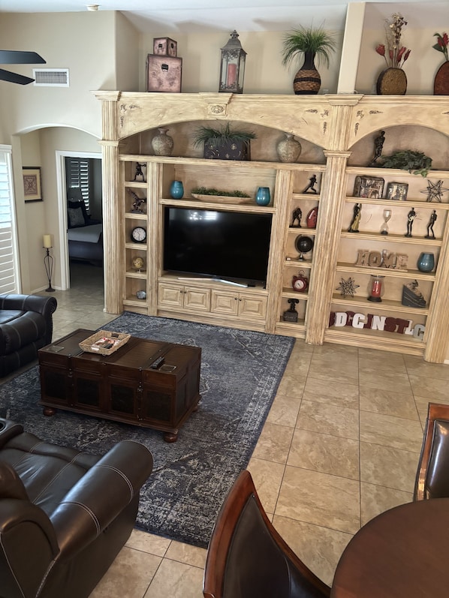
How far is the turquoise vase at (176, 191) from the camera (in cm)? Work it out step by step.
Endpoints: (176, 180), (176, 199)
Physical span ~ 25.4 cm
Span in the image = 199 - 180 = 19 px
Focal length ~ 440 px
Depth = focal length * physical span / span in the image = 440 * 25.4 / 19 = 588.2 cm
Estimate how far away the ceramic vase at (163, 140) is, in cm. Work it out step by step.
Endpoints: (162, 127), (162, 156)
Physical span ~ 36.3 cm
Span in the image = 156 - 127 = 29 px
Depth = focal length * physical span / span in the image = 440 * 36.3 / 29 = 550.8 cm
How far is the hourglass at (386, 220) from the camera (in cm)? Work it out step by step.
Endpoints: (388, 209), (384, 235)
Physical span ~ 30.7 cm
Span in the image = sqrt((388 - 384)**2 + (235 - 209)**2) = 26 px
Depth = focal length * physical span / span in the image = 440 * 30.7 / 26 = 519.5 cm
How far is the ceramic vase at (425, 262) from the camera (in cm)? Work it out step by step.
Endpoints: (425, 252), (425, 273)
Physical span ~ 24.2 cm
Span in the image = 273 - 252 = 21 px
Depth = focal length * physical span / span in the image = 440 * 24.2 / 21 = 507.0 cm
